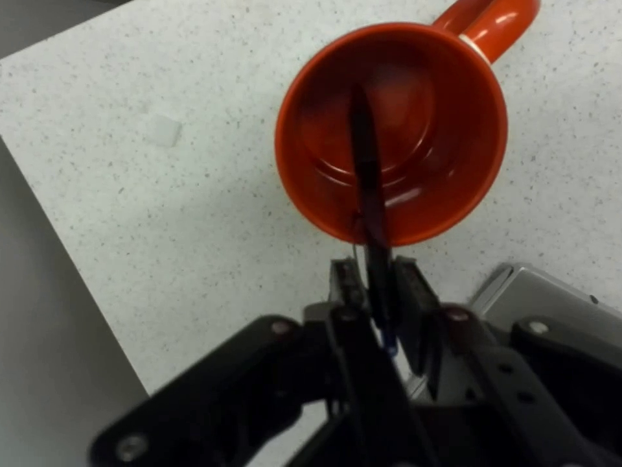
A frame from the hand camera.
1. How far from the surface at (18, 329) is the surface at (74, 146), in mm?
around 145 millimeters
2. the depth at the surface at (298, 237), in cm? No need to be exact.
around 29 centimeters
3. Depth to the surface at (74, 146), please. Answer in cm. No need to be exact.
around 27 centimeters
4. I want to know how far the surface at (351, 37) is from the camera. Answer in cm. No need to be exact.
around 16 centimeters
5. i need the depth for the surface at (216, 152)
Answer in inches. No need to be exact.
around 11 inches
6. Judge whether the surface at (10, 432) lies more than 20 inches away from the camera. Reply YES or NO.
NO
